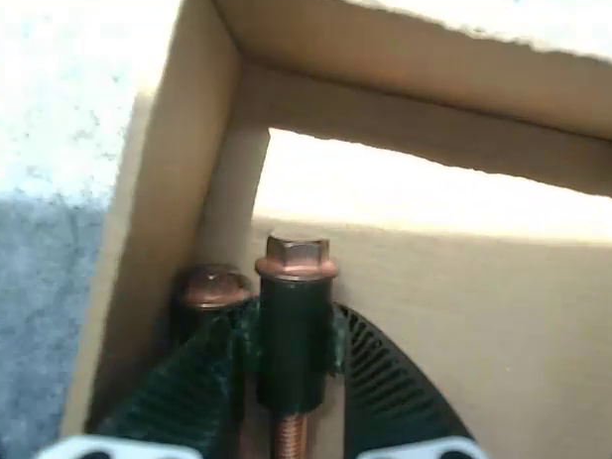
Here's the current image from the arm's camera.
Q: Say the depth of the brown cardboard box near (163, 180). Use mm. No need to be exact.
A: The brown cardboard box near (163, 180) sits 96 millimetres from the camera.
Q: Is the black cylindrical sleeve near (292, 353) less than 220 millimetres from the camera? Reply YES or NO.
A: YES.
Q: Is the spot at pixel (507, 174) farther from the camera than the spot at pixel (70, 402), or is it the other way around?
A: Given the spot at pixel (507, 174) and the spot at pixel (70, 402), the farther one from the lens is the spot at pixel (507, 174).
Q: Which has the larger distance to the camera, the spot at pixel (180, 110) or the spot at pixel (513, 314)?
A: Of the spot at pixel (180, 110) and the spot at pixel (513, 314), the one with the larger depth is the spot at pixel (513, 314).
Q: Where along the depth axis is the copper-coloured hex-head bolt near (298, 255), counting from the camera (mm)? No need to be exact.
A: Looking through the camera, the copper-coloured hex-head bolt near (298, 255) is about 109 millimetres away.
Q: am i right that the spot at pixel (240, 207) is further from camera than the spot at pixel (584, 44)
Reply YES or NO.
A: YES.
